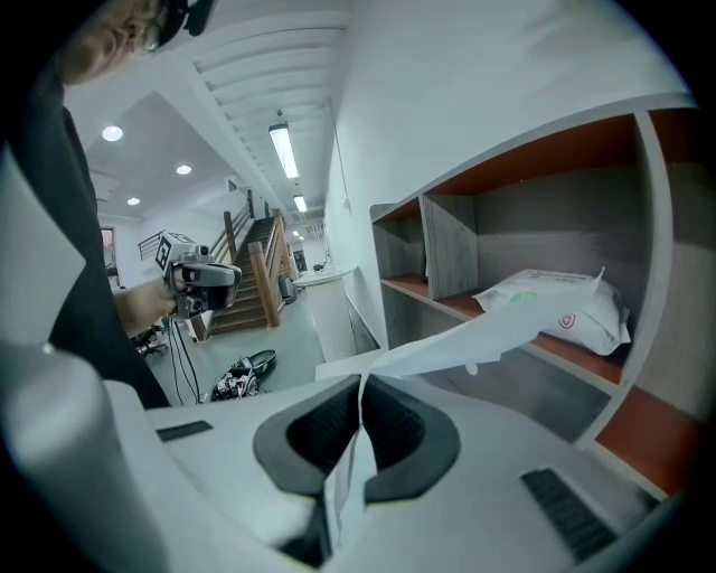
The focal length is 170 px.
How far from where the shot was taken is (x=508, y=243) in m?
0.247

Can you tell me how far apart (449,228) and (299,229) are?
4.380 meters

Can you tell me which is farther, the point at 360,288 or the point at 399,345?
the point at 360,288

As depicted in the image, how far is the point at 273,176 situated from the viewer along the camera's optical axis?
102.44 inches

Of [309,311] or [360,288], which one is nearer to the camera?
[360,288]

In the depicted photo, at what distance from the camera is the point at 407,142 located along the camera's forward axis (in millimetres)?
430

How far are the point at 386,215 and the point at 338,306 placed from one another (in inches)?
35.58

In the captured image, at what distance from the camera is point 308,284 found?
3.658 feet

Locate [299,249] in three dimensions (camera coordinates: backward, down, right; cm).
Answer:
(-417.4, -104.2, -158.6)

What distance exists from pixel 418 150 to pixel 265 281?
2454mm

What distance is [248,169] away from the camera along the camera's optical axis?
6.290 ft

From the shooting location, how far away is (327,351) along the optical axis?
4.464 ft

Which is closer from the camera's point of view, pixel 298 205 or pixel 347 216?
pixel 347 216

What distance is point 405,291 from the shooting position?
1.443 feet

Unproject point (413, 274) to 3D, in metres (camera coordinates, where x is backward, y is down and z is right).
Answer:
(-0.590, -0.052, 0.191)

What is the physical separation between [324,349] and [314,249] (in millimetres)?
3264

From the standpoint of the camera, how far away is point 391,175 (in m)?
0.598
